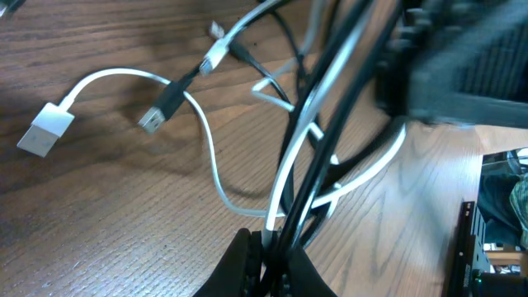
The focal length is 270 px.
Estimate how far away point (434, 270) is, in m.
0.399
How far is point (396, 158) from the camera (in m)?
0.408
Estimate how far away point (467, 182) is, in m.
0.628
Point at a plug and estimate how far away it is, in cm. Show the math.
Position in the image: (50, 124)
Edge pixels: (30, 152), (60, 109)
Size in the image = sqrt((60 - 30)^2 + (152 - 109)^2) = 52 px
Real size ≈ 2.6 cm
Depth = focal length * real size / size in the image = 270 * 2.6 / 52 = 13.5 cm
